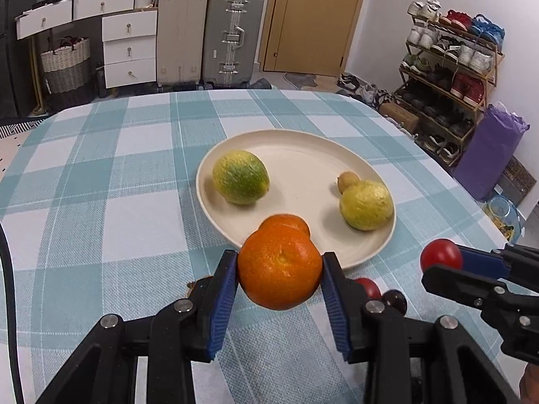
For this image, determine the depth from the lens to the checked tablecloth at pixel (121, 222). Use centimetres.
24.9 centimetres.
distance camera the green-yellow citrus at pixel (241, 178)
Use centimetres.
26.5 centimetres.
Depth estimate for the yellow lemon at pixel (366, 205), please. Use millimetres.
267 millimetres.
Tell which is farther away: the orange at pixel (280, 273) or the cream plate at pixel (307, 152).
The cream plate.
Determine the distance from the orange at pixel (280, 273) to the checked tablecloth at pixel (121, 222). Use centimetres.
23.5 centimetres.
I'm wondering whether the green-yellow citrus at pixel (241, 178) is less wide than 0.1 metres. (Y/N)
Y.
